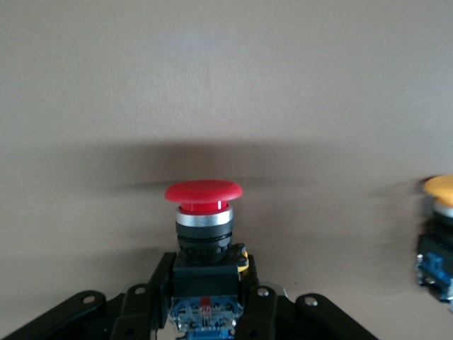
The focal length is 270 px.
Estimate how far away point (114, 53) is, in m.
0.15
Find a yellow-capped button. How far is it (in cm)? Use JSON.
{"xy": [439, 187], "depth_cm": 16.6}
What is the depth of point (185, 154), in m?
0.17
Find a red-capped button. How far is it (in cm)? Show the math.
Location: (203, 196)
Endpoints: (165, 197), (238, 197)
Span in pixels = 238 - 165 = 73 px
Actual span ≈ 3.6 cm
Depth = focal length · actual span / span in pixels = 270 · 3.6 / 73 = 13.3 cm
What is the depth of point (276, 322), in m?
0.10
